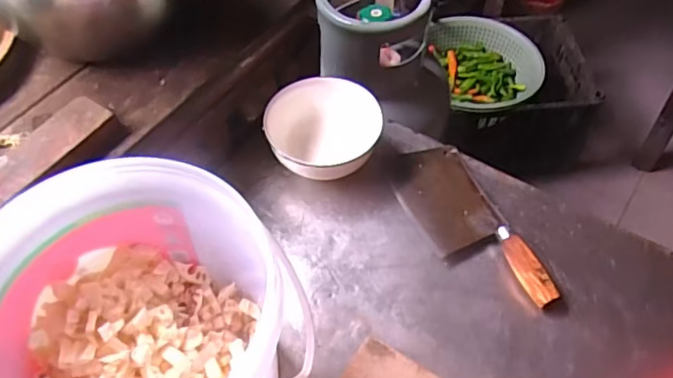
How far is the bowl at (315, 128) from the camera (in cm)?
73.1
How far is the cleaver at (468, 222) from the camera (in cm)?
67.7
